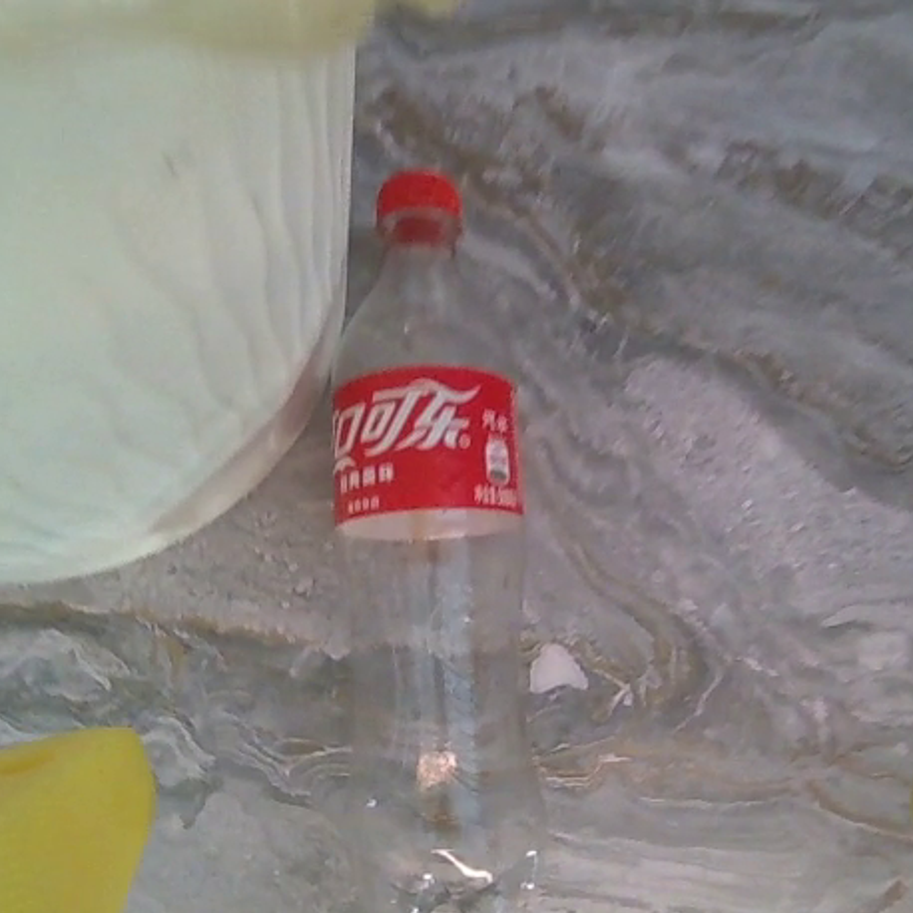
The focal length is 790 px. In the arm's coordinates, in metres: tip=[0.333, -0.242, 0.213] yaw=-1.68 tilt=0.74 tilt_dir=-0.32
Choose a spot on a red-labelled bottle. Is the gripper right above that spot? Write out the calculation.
Red-labelled bottle: at (427, 483)
Where the gripper would land: (431, 722)
Gap right in the picture ~ -0.007 m
Gap up in the picture ~ 0.071 m
Picture right, in the arm's axes = (cos(yaw), sin(yaw)) = (cos(-1.68), sin(-1.68)) = (-0.109, -0.994)
Picture up, in the arm's axes = (-sin(yaw), cos(yaw)) = (0.994, -0.109)
Move = gap right * picture right + gap up * picture up = -0.007 * (-0.109, -0.994) + 0.071 * (0.994, -0.109) = (0.071, -0.001) m
Goal = tip + move = (0.333, -0.242) + (0.071, -0.001) = (0.404, -0.243) m
Distance to move = sqrt(0.071**2 + (-0.001)**2) = 0.071 m
Lined up (within 0.02 m)? 0.071 >= 0.02, so no
